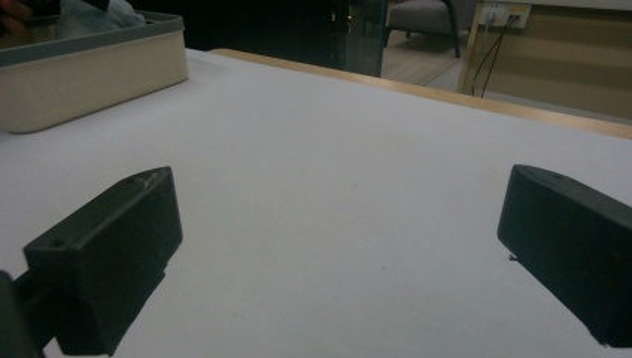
**What's the 3D distance the surface at [325, 100] to the bin at [97, 67]?**
0.29m

**What's the 3D distance the surface at [509, 91] to the surface at [537, 67]?**
0.13m

**What's the 3D distance the surface at [622, 176] to the surface at [561, 319]?**
0.19m

**What's the 3D distance the surface at [415, 228] to the surface at [419, 316]?**
0.07m

**How far does the bin at [97, 67] lie from the point of view of this shot?**
0.40m

**What distance is the surface at [325, 100] from the camera at?**
0.44m

**Guess how far the surface at [561, 319] is from the lens.**
0.17m

**Tell me which of the surface at [419, 316] and the surface at [509, 91] is more distant from the lens.**
the surface at [509, 91]

